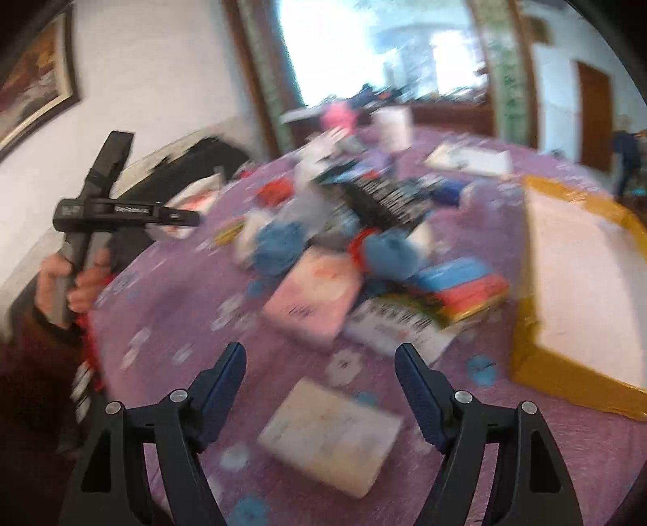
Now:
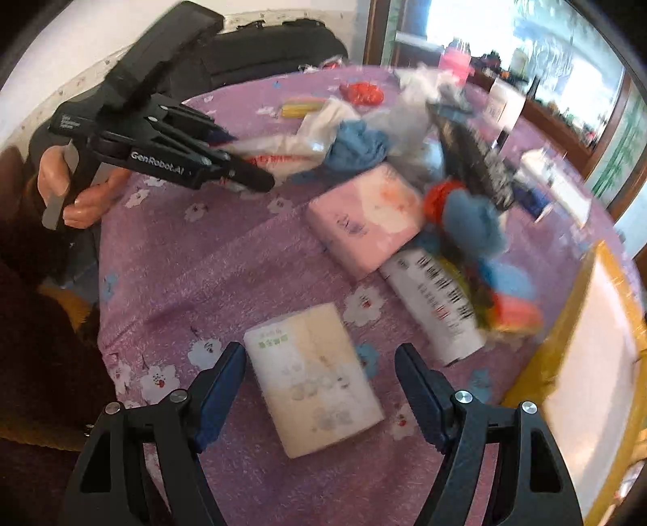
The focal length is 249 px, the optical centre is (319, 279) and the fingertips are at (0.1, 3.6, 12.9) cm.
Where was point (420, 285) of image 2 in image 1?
[376, 326]
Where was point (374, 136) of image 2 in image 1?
[287, 231]
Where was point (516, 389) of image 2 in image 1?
[516, 346]
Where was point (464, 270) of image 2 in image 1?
[410, 293]
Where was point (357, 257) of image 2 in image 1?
[318, 333]
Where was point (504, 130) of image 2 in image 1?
[392, 155]
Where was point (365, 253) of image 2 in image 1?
[323, 326]
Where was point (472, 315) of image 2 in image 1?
[431, 322]
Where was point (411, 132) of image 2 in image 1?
[317, 208]
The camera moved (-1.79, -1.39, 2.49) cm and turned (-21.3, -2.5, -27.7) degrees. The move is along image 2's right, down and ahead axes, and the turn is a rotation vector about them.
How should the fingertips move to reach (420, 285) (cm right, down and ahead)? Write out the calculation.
Same point in image 1: (376, 326)
Lens distortion: too large to triangulate
Estimated depth ≈ 13.6 cm
Right of the camera ≈ 5.9 cm
Down from the camera ≈ 0.3 cm
From the fingertips = (right, down, depth) - fingertips = (5.9, 0.3, 13.6) - (0.1, 3.6, 12.9) = (5.8, -3.3, 0.7) cm
Is that point where the fingertips would close? no
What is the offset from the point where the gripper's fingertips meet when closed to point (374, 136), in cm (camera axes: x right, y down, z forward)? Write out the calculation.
Same point in image 1: (287, 231)
Lens distortion: too large to triangulate
Estimated depth ≈ 17.0 cm
Right of the camera ≈ 4.4 cm
Down from the camera ≈ -11.3 cm
From the fingertips = (right, down, depth) - fingertips = (4.4, -11.3, 17.0) - (0.1, 3.6, 12.9) = (4.3, -14.9, 4.1) cm
Is that point where the fingertips would close? no
